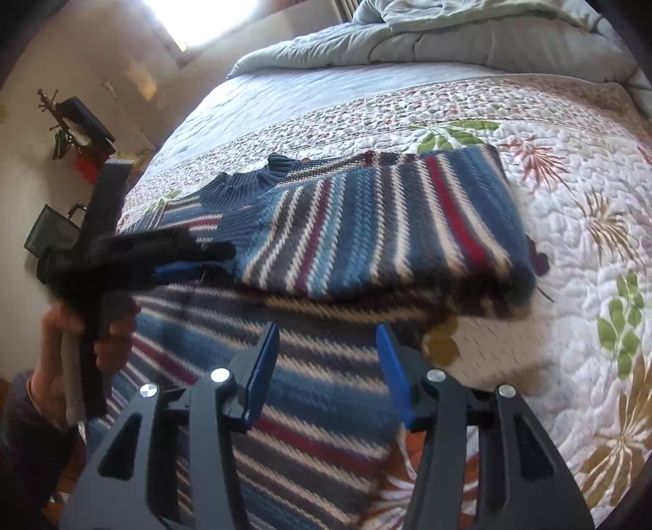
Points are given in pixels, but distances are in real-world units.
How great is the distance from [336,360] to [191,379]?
152 mm

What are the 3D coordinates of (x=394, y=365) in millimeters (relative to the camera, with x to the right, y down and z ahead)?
(26, 37, 88)

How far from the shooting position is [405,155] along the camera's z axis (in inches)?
9.60

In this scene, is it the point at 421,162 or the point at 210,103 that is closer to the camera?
the point at 421,162

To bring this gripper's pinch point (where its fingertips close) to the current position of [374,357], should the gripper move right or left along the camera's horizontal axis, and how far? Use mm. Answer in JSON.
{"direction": "right", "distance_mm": 29}

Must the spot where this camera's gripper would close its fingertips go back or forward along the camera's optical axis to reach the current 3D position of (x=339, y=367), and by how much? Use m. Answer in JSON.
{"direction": "forward", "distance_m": 0.027}

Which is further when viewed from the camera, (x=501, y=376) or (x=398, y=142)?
(x=398, y=142)

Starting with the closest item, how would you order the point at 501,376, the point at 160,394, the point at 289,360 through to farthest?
the point at 160,394, the point at 501,376, the point at 289,360

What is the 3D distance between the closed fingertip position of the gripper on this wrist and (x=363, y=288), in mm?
45

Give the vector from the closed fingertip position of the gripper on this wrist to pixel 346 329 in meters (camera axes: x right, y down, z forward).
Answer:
(0.012, 0.005, 0.039)

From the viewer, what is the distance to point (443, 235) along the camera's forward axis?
15.6 cm

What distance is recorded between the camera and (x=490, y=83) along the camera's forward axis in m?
0.27

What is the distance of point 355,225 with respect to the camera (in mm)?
200

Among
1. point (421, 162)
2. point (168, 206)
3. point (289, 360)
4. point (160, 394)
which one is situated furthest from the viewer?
point (168, 206)

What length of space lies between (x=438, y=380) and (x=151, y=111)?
9.609 feet

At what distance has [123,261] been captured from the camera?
0.13 metres

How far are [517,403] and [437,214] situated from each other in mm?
144

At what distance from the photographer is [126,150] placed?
176.0 cm

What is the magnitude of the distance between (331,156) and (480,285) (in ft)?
0.86

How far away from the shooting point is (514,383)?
0.374 feet

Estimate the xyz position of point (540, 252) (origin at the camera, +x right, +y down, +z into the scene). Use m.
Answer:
(0.170, -0.012, 0.146)

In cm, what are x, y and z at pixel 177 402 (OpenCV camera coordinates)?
(-5.1, 4.5, 6.5)

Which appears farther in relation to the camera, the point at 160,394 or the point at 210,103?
the point at 210,103

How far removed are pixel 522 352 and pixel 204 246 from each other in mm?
253

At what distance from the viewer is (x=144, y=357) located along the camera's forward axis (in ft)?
0.79

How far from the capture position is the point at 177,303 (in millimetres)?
261

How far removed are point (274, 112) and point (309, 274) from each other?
0.56 m
